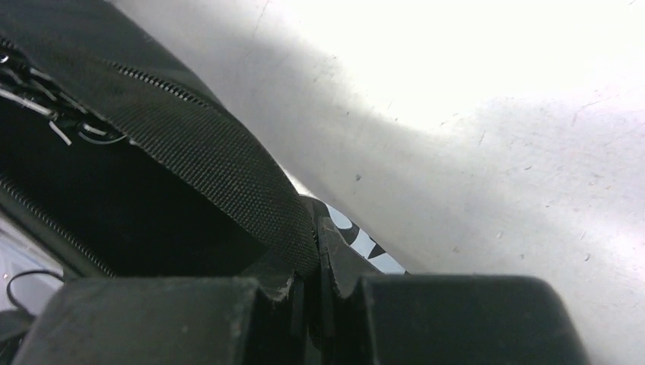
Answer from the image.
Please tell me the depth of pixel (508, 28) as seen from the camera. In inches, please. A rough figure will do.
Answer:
From the lens, pixel (508, 28) is about 8 in away.
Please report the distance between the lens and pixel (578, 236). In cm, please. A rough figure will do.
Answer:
Along the camera's viewing axis, pixel (578, 236) is 22 cm out.
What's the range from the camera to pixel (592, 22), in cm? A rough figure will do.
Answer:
From the viewpoint of this photo, pixel (592, 22) is 19 cm away.
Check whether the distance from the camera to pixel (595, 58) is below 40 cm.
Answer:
Yes
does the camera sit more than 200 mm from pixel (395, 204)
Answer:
Yes
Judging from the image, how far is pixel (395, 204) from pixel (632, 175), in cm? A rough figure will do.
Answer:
Pixel (632, 175) lies at a distance from pixel (395, 204) of about 15 cm.
